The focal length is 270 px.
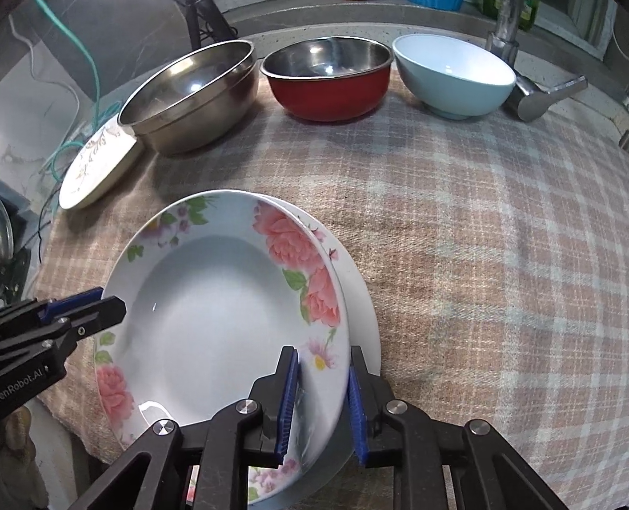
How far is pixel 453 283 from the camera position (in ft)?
0.498

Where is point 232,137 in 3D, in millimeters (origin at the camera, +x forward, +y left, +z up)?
(236, 77, 113)

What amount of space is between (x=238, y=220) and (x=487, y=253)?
0.156 metres

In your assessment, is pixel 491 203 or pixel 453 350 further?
pixel 491 203

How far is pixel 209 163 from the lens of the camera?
228 millimetres

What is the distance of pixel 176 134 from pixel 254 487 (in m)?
0.244

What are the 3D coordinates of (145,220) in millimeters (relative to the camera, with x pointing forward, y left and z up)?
(217, 155, 36)

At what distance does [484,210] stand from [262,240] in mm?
151

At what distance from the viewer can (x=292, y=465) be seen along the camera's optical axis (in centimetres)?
9.2

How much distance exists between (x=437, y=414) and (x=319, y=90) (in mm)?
223

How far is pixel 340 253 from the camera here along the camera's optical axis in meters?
0.143

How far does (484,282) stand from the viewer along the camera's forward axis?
5.79 inches

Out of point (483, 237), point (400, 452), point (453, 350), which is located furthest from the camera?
point (483, 237)

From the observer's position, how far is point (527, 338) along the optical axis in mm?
128

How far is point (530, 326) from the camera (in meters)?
0.131

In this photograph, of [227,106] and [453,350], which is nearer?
[453,350]

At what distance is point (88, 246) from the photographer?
0.233 meters

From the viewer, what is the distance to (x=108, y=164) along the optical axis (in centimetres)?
28.6

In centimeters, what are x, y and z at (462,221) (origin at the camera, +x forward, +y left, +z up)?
(16.6, -9.9, 2.5)

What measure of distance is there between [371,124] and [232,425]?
23.0cm

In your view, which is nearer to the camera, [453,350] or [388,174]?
[453,350]

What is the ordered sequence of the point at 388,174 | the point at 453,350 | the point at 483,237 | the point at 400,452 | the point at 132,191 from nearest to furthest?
the point at 400,452, the point at 453,350, the point at 483,237, the point at 388,174, the point at 132,191

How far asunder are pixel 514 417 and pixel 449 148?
0.656 feet
